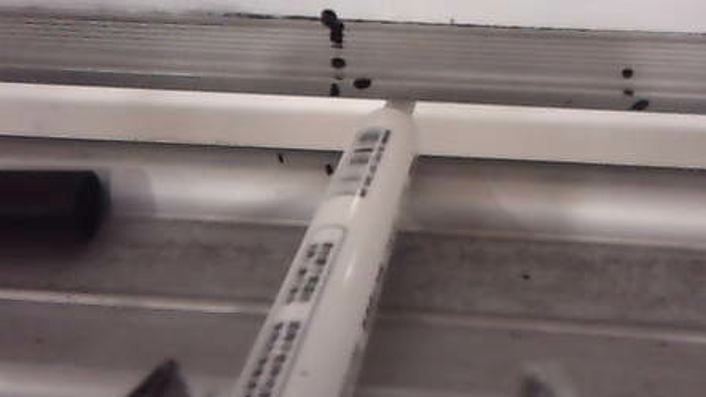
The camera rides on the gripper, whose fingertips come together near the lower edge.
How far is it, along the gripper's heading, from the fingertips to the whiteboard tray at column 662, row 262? 5 cm forward.
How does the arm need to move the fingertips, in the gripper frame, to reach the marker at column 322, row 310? 0 cm to the left, 0 cm up and 1 cm forward from the fingertips.
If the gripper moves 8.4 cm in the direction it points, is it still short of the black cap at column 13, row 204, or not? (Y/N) N
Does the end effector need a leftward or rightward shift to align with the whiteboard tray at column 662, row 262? Right, judging by the image.
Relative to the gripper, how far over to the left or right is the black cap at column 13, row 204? Around 7 cm to the left.
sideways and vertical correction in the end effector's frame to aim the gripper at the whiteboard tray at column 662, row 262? In gripper coordinates, pointing the fingers straight at the whiteboard tray at column 662, row 262 calls for a shift of 6 cm to the right and 2 cm down.
